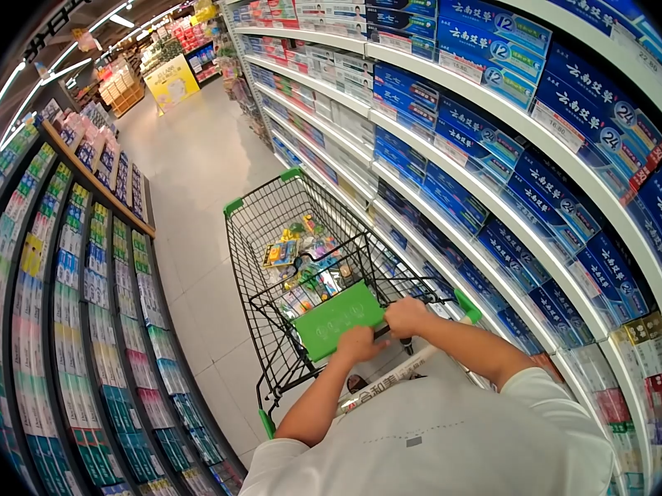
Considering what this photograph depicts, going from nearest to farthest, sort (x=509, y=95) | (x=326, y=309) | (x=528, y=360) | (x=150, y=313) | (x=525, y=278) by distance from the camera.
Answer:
(x=528, y=360) < (x=509, y=95) < (x=525, y=278) < (x=326, y=309) < (x=150, y=313)

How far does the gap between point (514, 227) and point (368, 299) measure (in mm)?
474

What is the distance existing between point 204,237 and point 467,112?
6.777ft

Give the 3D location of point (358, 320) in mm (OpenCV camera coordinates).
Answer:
(81, 217, 739)

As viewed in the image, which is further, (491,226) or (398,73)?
(491,226)

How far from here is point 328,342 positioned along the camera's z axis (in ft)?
2.35

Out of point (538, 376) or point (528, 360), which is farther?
point (528, 360)

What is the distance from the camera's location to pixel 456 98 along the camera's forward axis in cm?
43.4

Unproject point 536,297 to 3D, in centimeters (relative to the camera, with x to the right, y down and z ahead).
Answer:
(56.3, 12.9, 51.8)

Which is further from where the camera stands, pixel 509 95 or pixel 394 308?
pixel 394 308

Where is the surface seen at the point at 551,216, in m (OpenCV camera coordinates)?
(0.459, -0.073, 0.376)

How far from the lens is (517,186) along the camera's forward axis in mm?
427

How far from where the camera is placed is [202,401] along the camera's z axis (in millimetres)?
1294

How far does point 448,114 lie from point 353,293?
57.6cm

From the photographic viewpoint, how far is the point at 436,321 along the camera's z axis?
1.493ft

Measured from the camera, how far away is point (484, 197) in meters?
0.53

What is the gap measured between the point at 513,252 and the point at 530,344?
39.2 cm

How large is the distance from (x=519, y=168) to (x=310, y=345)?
0.72 metres

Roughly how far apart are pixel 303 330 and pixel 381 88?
2.476ft

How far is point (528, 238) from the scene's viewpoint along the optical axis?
0.46m

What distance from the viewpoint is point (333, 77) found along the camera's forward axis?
738mm

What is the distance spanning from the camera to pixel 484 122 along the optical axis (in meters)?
0.41

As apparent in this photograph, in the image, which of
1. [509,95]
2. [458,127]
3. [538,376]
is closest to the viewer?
[538,376]
